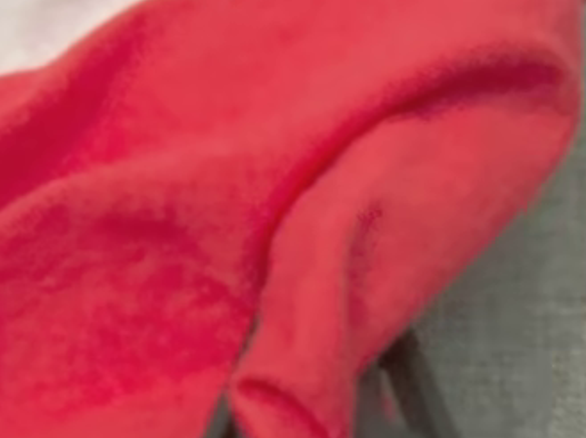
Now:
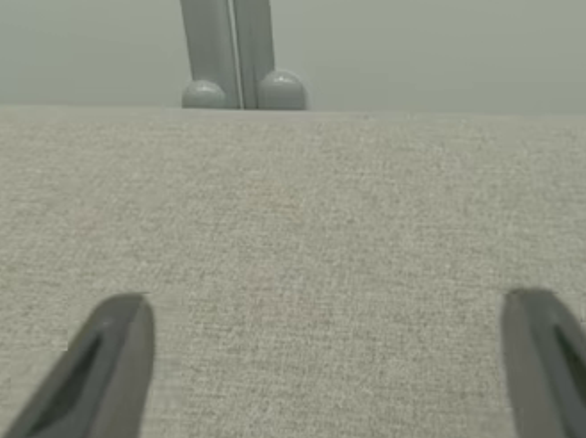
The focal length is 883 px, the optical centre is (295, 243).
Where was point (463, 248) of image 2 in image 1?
out of view
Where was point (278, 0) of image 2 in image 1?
out of view
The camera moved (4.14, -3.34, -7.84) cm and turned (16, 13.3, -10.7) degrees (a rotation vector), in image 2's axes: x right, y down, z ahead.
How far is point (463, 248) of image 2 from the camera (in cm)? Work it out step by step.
Match in image 1: out of view, so can't triangulate
Depth: about 30.5 cm
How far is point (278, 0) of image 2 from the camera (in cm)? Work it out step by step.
Match in image 1: out of view, so can't triangulate
Depth: about 71.7 cm
